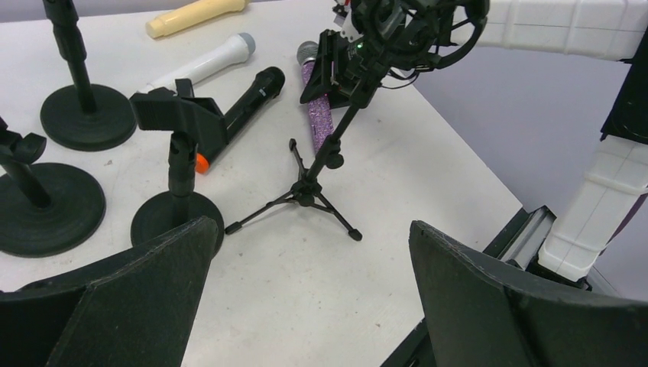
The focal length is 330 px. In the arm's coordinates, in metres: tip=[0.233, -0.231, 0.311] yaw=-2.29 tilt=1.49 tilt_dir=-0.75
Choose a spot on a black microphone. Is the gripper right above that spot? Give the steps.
Black microphone: at (264, 89)
Where the gripper would land: (220, 337)
Error right in the image ≈ -0.003 m
Error up in the image ≈ 0.372 m
Image right, in the arm's axes = (cos(yaw), sin(yaw)) = (cos(-2.29), sin(-2.29)) = (-0.659, -0.752)
Image up, in the arm's axes = (-sin(yaw), cos(yaw)) = (0.752, -0.659)
Move = error right × image right + error up × image up = -0.003 × (-0.659, -0.752) + 0.372 × (0.752, -0.659) = (0.282, -0.243) m
Target = tip + move = (0.233, -0.231) + (0.282, -0.243) = (0.515, -0.474) m
Distance to move = √(0.282² + (-0.243)²) = 0.372 m
Lined up (within 0.02 m)? 0.372 ≥ 0.02, so no
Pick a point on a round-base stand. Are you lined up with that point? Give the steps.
Round-base stand: at (41, 232)
Where the gripper would land: (220, 337)
Error right in the image ≈ -0.208 m
Error up in the image ≈ 0.085 m
Image right, in the arm's axes = (cos(yaw), sin(yaw)) = (cos(-2.29), sin(-2.29)) = (-0.659, -0.752)
Image up, in the arm's axes = (-sin(yaw), cos(yaw)) = (0.752, -0.659)
Move = error right × image right + error up × image up = -0.208 × (-0.659, -0.752) + 0.085 × (0.752, -0.659) = (0.201, 0.100) m
Target = tip + move = (0.233, -0.231) + (0.201, 0.100) = (0.434, -0.131) m
Distance to move = √(0.201² + 0.100²) = 0.225 m
Lined up (within 0.02 m)? 0.225 ≥ 0.02, so no
